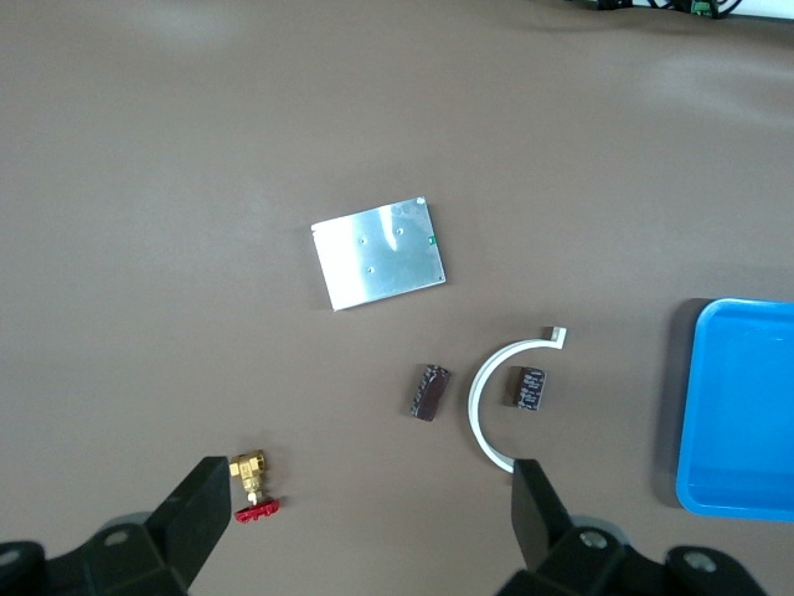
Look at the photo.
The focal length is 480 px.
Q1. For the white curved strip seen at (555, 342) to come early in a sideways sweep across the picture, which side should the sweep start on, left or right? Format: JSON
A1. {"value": "right"}

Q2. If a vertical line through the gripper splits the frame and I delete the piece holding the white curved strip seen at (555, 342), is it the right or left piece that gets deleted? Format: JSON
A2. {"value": "right"}

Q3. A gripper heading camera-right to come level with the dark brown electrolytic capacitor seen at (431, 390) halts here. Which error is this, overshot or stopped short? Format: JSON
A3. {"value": "stopped short"}

